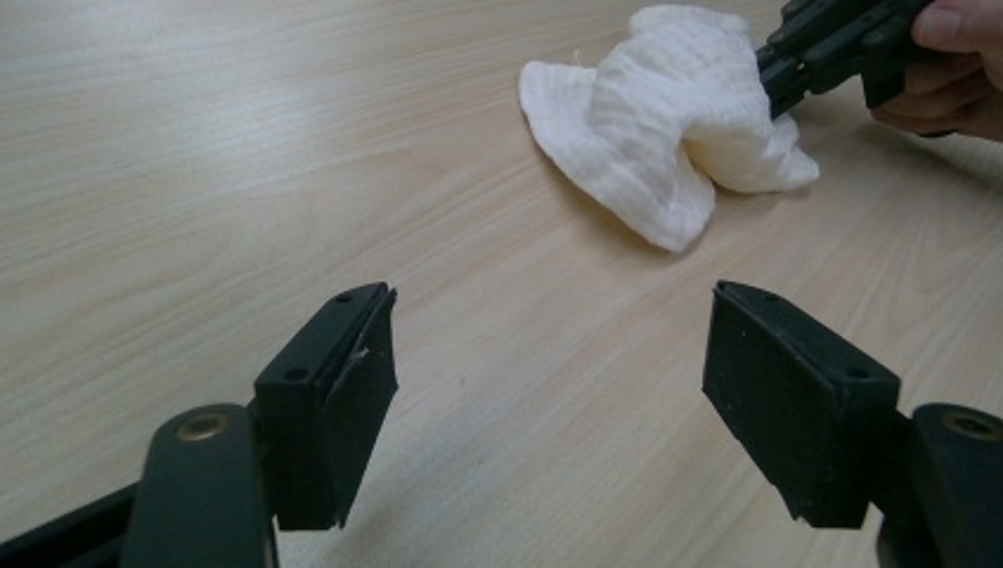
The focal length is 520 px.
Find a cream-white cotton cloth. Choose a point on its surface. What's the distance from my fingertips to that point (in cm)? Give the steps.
Where the fingertips would meet: pixel (545, 318), depth ≈ 11.4 cm
Cream-white cotton cloth: pixel (654, 124), depth ≈ 20.0 cm
Forward = object depth - fingertip depth = 20.0 - 11.4 = 8.6 cm
Right of the fingertips ≈ 5.0 cm
Down from the fingertips ≈ -7.0 cm
Total distance = √(forward² + right² + down²) = √(8.6² + 5.0² + (-7.0)²) = 12.2 cm
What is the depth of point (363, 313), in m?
0.087
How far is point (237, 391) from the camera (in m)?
0.142
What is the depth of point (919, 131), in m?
0.282
